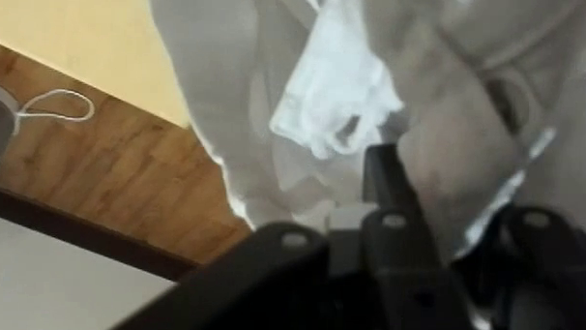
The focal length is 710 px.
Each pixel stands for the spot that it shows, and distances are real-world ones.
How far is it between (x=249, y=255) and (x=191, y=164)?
6.718 feet

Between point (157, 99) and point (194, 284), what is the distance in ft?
3.700

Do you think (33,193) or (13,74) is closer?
(13,74)

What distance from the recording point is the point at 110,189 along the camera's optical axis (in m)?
2.266

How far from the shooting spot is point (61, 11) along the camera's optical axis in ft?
3.586

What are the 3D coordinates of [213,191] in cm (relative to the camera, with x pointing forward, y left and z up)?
(223.6, 25.1, -8.0)

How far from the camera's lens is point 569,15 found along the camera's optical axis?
15.0 cm

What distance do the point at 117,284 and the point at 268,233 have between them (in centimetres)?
225.6

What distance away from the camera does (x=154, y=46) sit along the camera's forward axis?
112.3cm

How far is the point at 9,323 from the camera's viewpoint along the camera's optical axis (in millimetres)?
2056

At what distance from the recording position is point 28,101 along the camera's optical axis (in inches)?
77.37

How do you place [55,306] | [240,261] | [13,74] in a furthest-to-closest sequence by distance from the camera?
[55,306] > [13,74] > [240,261]

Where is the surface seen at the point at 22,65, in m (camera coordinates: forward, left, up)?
(1.862, 0.711, 0.263)

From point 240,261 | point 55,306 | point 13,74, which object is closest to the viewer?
point 240,261

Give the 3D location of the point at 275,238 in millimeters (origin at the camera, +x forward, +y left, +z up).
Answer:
(121, 3, -12)

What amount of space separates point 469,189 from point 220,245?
92.39 inches

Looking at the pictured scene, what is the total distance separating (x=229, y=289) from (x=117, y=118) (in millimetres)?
1968

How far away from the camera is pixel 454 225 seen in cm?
14.6

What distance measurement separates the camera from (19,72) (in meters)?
1.882

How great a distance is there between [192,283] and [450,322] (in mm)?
39

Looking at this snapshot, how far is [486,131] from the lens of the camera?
5.85 inches
